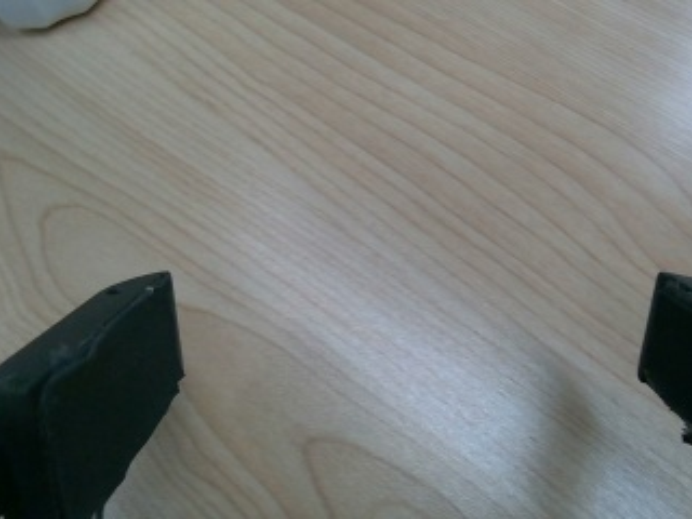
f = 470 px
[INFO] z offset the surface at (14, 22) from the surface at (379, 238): 4.2 cm.
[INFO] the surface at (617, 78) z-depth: 15.9 cm.
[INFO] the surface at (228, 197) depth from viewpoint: 13.9 cm.
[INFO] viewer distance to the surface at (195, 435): 10.8 cm.
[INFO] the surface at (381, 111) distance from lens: 15.4 cm.
